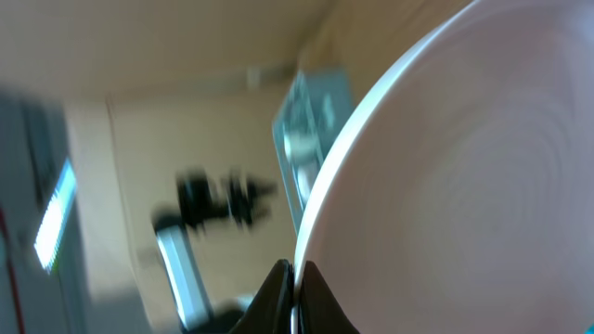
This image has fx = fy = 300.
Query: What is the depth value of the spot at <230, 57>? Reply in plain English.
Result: The camera sees the spot at <230, 57> at a depth of 86.1 cm.
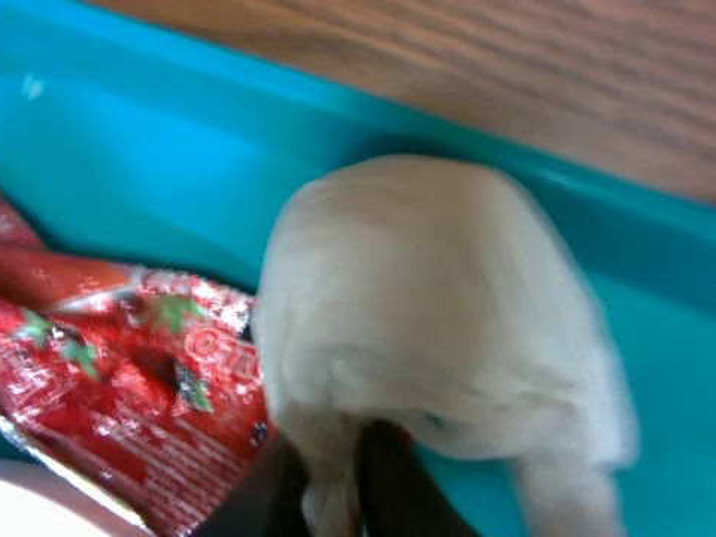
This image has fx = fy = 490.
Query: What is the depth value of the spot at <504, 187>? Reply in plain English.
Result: The camera sees the spot at <504, 187> at a depth of 9.2 cm.
